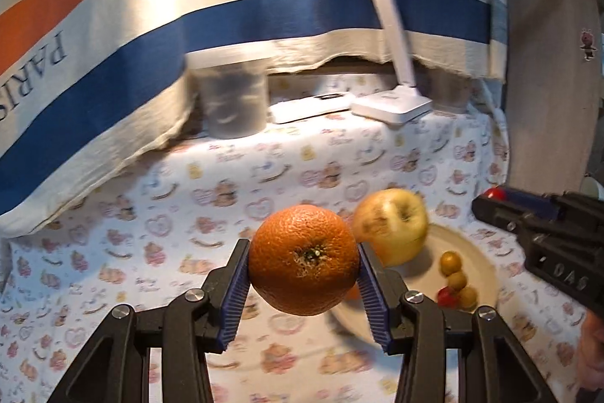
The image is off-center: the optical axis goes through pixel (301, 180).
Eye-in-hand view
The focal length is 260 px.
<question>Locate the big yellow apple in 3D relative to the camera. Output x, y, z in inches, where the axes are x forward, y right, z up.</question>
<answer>9.7, 3.5, -1.6</answer>
